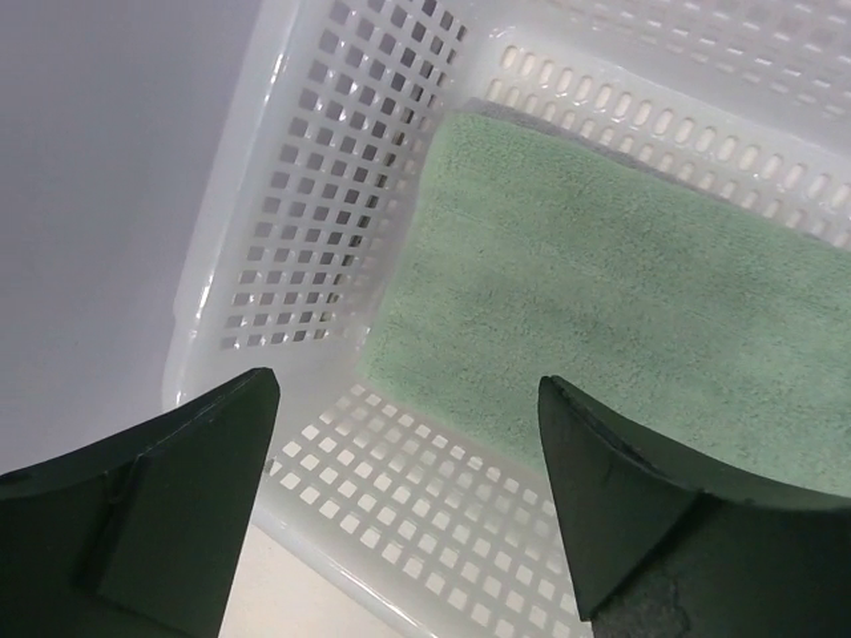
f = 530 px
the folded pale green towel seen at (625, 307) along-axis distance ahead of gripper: 63 millimeters.
